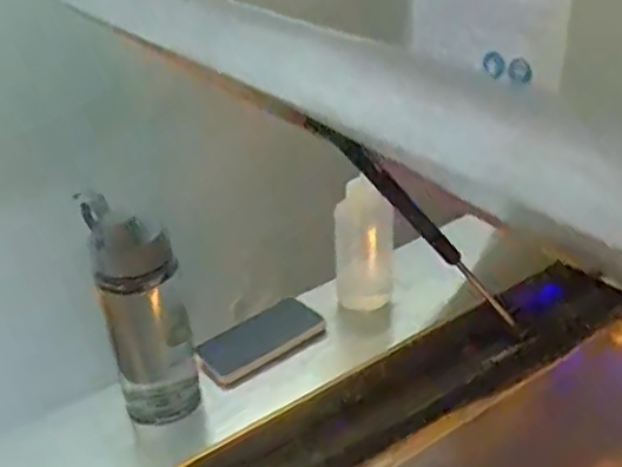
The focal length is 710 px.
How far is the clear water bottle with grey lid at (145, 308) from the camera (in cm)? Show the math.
Edge pixels: (101, 194), (154, 425)
Real size ≈ 26.5 cm
Apparent size = √((154 − 101)² + (425 − 194)²) = 237 px
Distance = focal length × real size / apparent size = 710 × 26.5 / 237 = 79.4 cm
